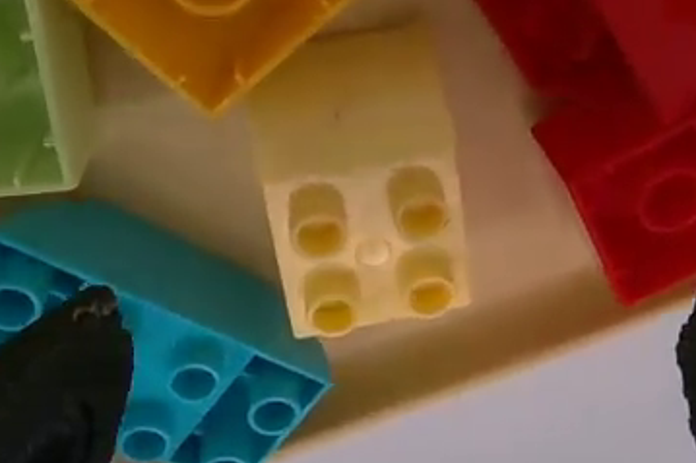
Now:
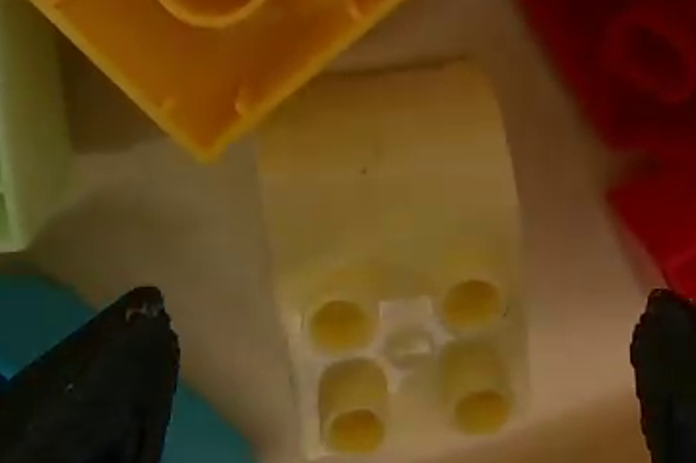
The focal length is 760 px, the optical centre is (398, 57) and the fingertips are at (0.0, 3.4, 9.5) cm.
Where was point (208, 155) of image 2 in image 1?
[214, 114]
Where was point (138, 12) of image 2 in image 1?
[155, 6]
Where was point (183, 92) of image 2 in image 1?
[193, 67]
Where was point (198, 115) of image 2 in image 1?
[205, 83]
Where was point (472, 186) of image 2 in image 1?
[420, 130]
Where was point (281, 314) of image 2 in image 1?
[272, 231]
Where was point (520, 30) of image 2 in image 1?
out of view
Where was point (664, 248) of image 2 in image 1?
[569, 172]
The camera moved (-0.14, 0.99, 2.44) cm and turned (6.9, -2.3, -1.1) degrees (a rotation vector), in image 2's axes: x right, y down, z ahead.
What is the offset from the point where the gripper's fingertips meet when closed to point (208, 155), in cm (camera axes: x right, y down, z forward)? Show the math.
Match in image 1: (214, 114)
Lens distortion: small
Without the rotation = (214, 114) rotated by (-6.9, 2.3, 1.1) degrees = (241, 203)
Parallax in y = 203 - 155 = 48 px
Pixels from centre = 203 - 57 = 146 px
Depth = (focal length × move down - pixels from centre × move ahead) / parallax = (760 × 0.99 - 146 × 2.44) / 48 = (752.4 - 356.24) / 48 = 396.16 / 48 = 8.3 cm
Right of the camera = (x - centre x) × depth / focal length = (208 - 398) × 8.3 / 760 = -2.1 cm
Down from the camera = (y - centre y) × depth / focal length = (155 - 57) × 8.3 / 760 = 1.1 cm
From the fingertips = (right, down, depth) - fingertips = (-2.1, 1.1, 8.3) - (0.0, 3.4, 9.5) = (-2.1, -2.3, -1.2) cm
Would the fingertips close on that exact spot? no
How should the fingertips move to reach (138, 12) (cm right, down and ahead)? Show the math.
Match in image 1: (155, 6)
Lens distortion: small
Without the rotation = (155, 6) rotated by (-6.9, 2.3, 1.1) degrees = (189, 93)
Parallax in y = 93 - 12 = 81 px
Pixels from centre = 93 - 57 = 36 px
Depth = (focal length × move down - pixels from centre × move ahead) / parallax = (760 × 0.99 - 36 × 2.44) / 81 = (752.4 - 87.84) / 81 = 664.56 / 81 = 8.2 cm
Right of the camera = (x - centre x) × depth / focal length = (138 - 398) × 8.2 / 760 = -2.8 cm
Down from the camera = (y - centre y) × depth / focal length = (12 - 57) × 8.2 / 760 = -0.5 cm
From the fingertips = (right, down, depth) - fingertips = (-2.8, -0.5, 8.2) - (0.0, 3.4, 9.5) = (-2.8, -3.9, -1.3) cm
Would the fingertips close on that exact spot? no
